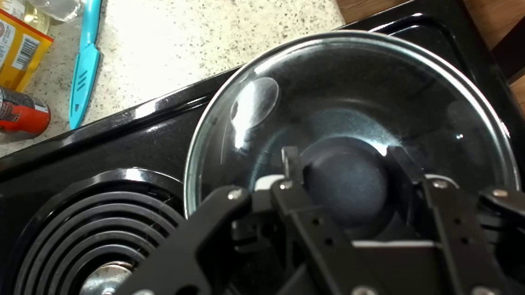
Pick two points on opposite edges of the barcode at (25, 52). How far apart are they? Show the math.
True size ≈ 4.1 cm
Edges: (19, 69), (32, 37)
Size in pixels = √((32 - 19)² + (69 - 37)²) = 35 px
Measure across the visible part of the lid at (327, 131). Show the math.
True size ≈ 17.9 cm
Edges: (187, 163), (483, 96)
Size in pixels = √((483 - 187)² + (163 - 96)²) = 303 px
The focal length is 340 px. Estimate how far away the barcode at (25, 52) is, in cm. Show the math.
Distance from the camera = focal length · true size / size in pixels = 340 · 4.1 / 35 = 39.8 cm
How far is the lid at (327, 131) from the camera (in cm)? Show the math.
Distance from the camera = focal length · true size / size in pixels = 340 · 17.9 / 303 = 20.1 cm
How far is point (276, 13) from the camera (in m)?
0.397
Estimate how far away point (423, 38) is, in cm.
31.5
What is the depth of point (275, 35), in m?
0.391
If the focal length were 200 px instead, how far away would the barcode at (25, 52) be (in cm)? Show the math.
Distance from the camera = focal length · true size / size in pixels = 200 · 4.1 / 35 = 23.4 cm
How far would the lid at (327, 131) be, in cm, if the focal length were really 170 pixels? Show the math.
Distance from the camera = focal length · true size / size in pixels = 170 · 17.9 / 303 = 10.0 cm
